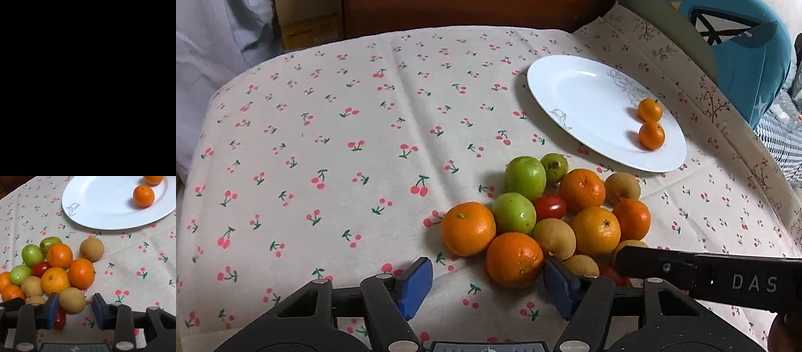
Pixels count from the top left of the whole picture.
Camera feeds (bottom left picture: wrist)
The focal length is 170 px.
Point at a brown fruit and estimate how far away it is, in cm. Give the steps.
Pixel: (73, 300)
Edge pixels: (62, 290), (82, 310)
Span in pixels = sqrt((82 - 62)**2 + (310 - 290)**2) = 28 px
True span ~ 2.8 cm
Distance = focal length * true span / span in pixels = 170 * 2.8 / 28 = 17.0 cm
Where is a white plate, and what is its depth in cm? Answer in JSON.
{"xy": [100, 195], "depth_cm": 25.8}
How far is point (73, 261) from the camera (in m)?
0.177
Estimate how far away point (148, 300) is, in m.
0.147
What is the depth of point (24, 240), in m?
0.280
